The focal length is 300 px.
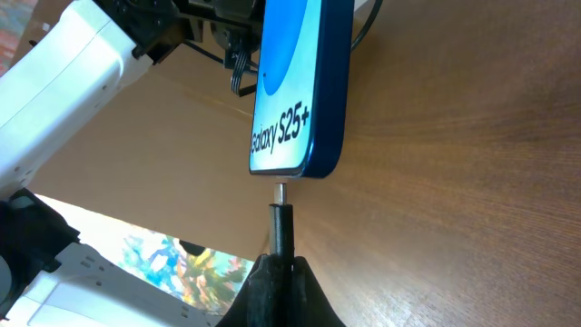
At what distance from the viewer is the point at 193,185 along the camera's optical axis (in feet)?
2.68

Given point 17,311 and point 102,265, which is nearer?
point 17,311

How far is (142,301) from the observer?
28.1cm

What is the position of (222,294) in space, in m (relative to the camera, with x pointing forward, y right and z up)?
(2.152, -0.477, -0.968)

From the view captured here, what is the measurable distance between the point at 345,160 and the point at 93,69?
1.506 ft

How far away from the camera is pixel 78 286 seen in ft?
0.81

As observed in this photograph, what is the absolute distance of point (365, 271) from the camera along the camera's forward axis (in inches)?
16.22

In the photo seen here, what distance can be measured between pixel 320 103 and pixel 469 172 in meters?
0.31

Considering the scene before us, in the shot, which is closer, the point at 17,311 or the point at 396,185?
the point at 17,311

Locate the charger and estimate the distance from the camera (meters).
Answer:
(283, 230), 0.093 meters

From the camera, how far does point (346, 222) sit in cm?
50.3

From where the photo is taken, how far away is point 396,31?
595 mm

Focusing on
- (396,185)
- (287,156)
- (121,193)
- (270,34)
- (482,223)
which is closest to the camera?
(287,156)

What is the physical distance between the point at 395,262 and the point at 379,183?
0.13m

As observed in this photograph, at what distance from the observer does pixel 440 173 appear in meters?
0.35

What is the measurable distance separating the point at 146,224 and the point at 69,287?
595 mm

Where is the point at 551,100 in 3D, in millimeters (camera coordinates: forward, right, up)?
(263, 237, 56)

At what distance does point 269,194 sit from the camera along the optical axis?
876mm
